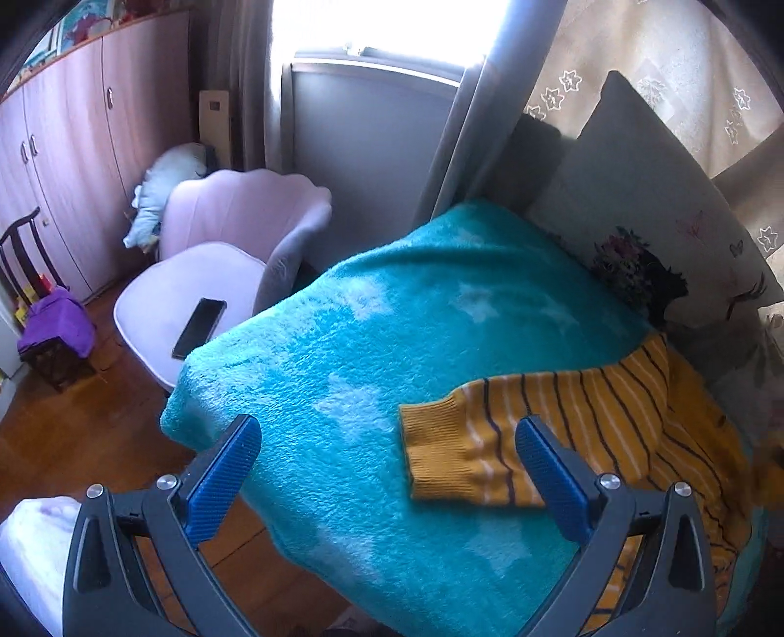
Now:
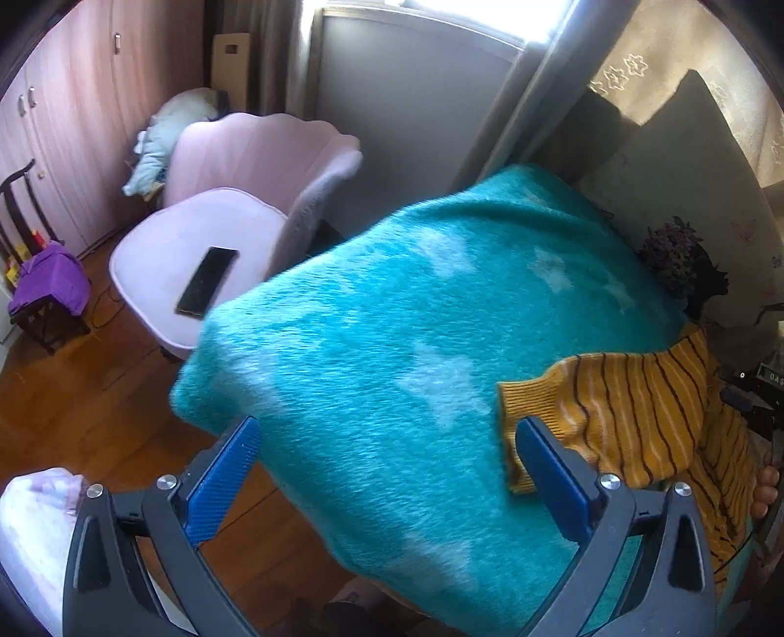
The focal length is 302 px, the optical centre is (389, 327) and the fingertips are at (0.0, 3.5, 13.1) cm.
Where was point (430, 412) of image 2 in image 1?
[338, 429]
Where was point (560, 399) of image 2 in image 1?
[466, 418]
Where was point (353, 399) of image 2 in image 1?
[277, 418]
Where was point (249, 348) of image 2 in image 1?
[209, 381]
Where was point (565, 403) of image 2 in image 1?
[473, 422]
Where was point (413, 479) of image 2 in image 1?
[321, 480]
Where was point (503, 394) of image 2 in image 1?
[403, 415]
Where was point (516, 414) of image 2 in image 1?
[415, 431]
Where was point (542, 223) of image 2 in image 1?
[470, 259]
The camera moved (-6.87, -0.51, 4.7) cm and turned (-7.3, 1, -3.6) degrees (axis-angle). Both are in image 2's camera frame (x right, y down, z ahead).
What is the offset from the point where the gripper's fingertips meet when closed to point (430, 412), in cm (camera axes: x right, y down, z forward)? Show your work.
Same point in image 1: (338, 429)
Lens distortion: small
With the camera's turn undone = (338, 429) rotated by (7.3, -1, 3.6) degrees = (329, 385)
Parallax in x = 329 - 430 = -101 px
Pixels from centre = 329 - 389 = -60 px
Depth = (focal length × move right - pixels from centre × move ahead) / parallax = (302 × (-6.87) - (-60) × 4.7) / (-101) = (-2074.74 - (-282)) / (-101) = -1792.74 / (-101) = 17.7 cm
Right of the camera ≈ 2.5 cm
Down from the camera ≈ 5.1 cm
From the fingertips = (right, down, depth) - fingertips = (2.5, 5.1, 17.7) - (0.0, 3.5, 13.1) = (2.5, 1.6, 4.6) cm
Would the fingertips close on that exact spot? no
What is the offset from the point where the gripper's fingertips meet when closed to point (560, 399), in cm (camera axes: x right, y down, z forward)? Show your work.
Same point in image 1: (466, 418)
Lens distortion: too large to triangulate
Depth ≈ 18.3 cm
Right of the camera ≈ 12.0 cm
Down from the camera ≈ 5.0 cm
From the fingertips = (right, down, depth) - fingertips = (12.0, 5.0, 18.3) - (0.0, 3.5, 13.1) = (12.0, 1.5, 5.2) cm
Would the fingertips close on that exact spot? no
